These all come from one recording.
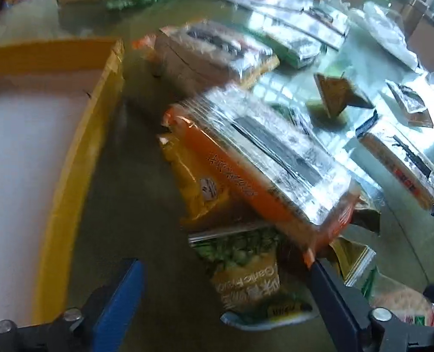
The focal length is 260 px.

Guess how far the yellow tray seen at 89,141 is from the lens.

0.146 m

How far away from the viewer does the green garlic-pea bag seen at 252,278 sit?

0.121 m

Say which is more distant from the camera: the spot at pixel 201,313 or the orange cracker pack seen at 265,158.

The spot at pixel 201,313

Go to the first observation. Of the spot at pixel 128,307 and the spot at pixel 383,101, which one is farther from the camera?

The spot at pixel 383,101

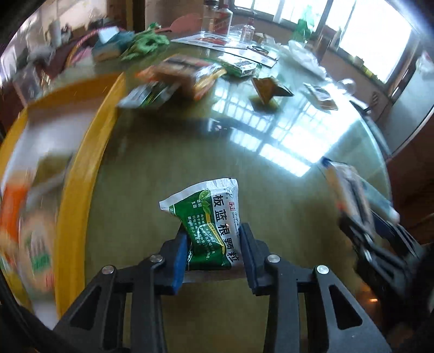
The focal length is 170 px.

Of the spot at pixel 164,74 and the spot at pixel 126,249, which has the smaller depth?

The spot at pixel 126,249

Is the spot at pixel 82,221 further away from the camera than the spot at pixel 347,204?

Nope

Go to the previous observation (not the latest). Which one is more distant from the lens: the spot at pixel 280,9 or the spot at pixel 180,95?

The spot at pixel 280,9

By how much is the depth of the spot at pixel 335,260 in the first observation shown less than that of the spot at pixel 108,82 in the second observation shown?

0.034 m

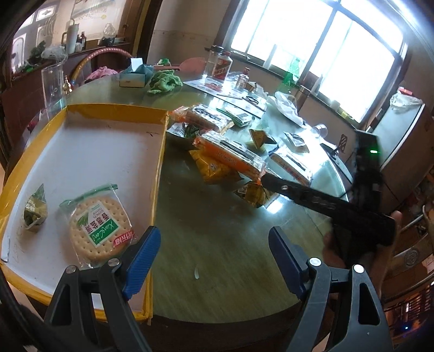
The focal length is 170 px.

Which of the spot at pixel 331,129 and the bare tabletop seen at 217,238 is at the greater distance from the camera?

The spot at pixel 331,129

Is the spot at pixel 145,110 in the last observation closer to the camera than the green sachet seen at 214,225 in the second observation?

Nope

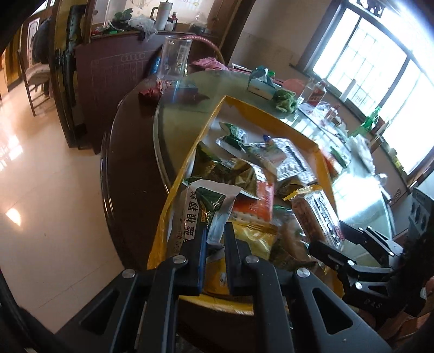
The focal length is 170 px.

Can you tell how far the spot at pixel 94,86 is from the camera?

0.753 m

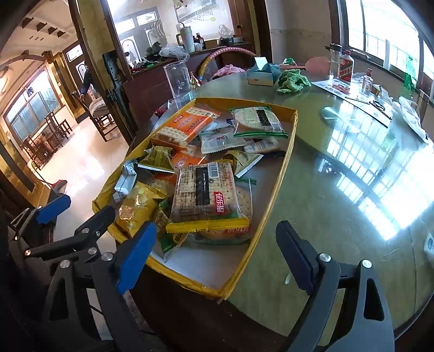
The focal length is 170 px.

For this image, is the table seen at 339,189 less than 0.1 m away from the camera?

Nope

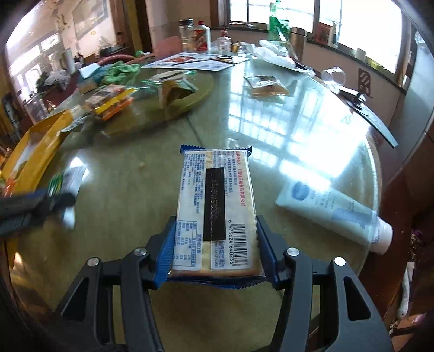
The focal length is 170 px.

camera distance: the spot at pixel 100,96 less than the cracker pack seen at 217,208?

Nope

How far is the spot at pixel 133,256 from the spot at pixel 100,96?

0.293 m

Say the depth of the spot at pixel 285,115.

0.254 m

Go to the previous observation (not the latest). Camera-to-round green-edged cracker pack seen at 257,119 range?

0.255 m

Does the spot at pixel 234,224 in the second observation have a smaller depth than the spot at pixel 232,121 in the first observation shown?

Yep

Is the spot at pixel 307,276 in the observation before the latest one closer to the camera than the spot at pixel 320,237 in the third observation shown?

Yep

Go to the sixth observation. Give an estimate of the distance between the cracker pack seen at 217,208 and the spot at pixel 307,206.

0.097 m

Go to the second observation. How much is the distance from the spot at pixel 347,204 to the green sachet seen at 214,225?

0.155 m

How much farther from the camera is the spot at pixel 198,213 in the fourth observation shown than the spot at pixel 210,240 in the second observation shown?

0.023 m

